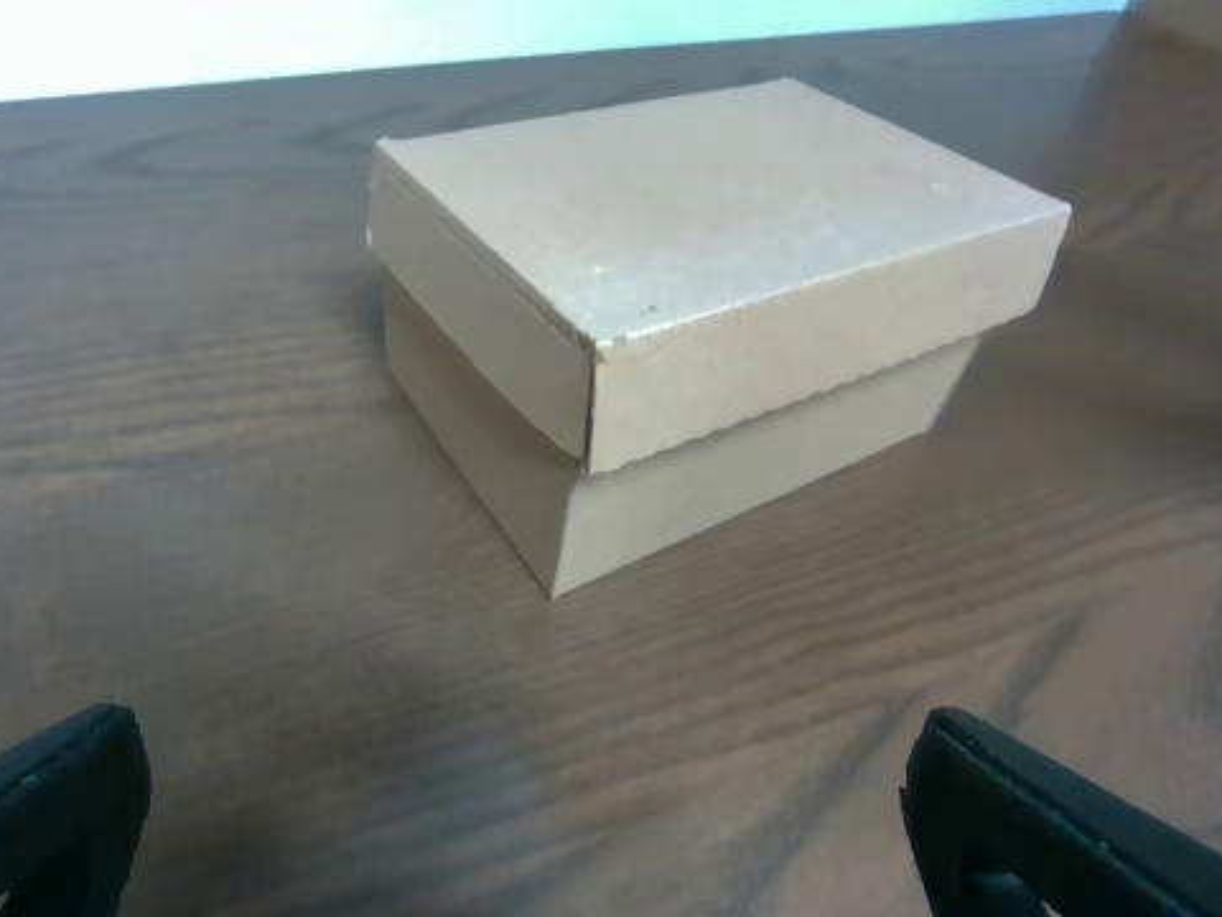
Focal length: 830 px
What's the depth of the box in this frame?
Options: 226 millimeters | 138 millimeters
226 millimeters
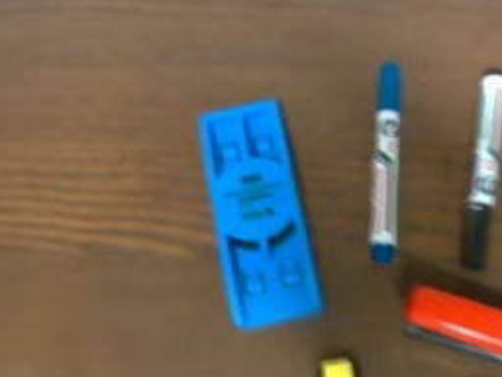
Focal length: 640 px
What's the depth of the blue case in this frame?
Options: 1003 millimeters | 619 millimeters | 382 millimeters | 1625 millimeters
382 millimeters
